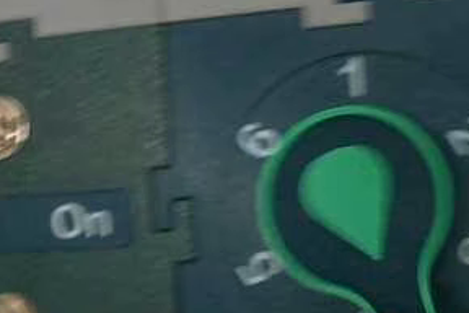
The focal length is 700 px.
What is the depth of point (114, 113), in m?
0.180
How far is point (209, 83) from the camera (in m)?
0.175
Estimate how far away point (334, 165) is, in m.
0.147
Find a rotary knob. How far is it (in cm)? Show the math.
Position in the image: (350, 198)
Endpoints: (298, 194), (392, 205)
Size in the image = √((392 − 298)² + (205 − 194)²) = 95 px
Actual size ≈ 2.0 cm
Depth = focal length × actual size / size in the image = 700 × 2.0 / 95 = 14.7 cm
